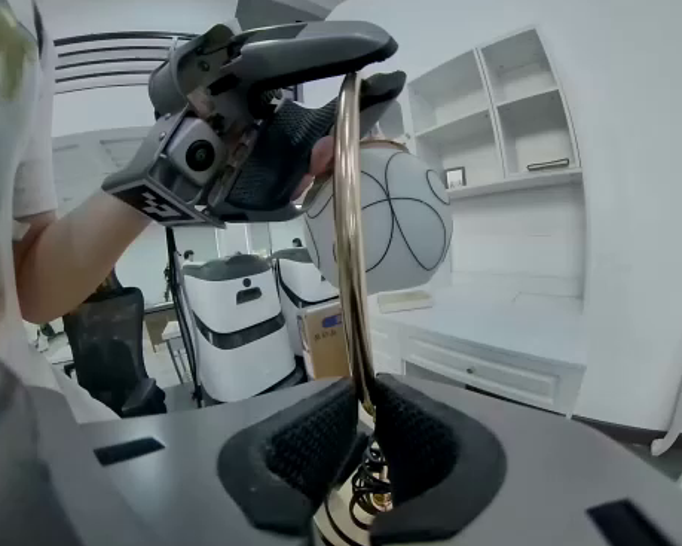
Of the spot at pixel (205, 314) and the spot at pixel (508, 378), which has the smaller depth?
the spot at pixel (508, 378)
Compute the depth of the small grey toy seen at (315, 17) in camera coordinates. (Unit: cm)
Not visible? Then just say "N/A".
N/A
